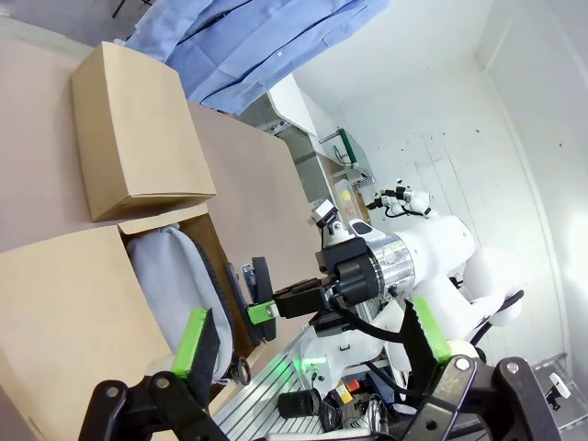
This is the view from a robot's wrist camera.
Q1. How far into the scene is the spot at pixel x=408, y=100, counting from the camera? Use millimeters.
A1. 3160 millimeters from the camera.

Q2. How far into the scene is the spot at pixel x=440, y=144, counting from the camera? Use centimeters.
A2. The spot at pixel x=440, y=144 sits about 307.9 centimeters away.

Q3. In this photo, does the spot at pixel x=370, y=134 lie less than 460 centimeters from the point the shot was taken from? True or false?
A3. True

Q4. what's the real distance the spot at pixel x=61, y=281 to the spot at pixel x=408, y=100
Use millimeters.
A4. They're about 3508 millimeters apart.

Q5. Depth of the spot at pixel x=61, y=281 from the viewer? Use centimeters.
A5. The camera is 22.5 centimeters from the spot at pixel x=61, y=281.

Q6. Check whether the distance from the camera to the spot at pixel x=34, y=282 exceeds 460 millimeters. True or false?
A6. False

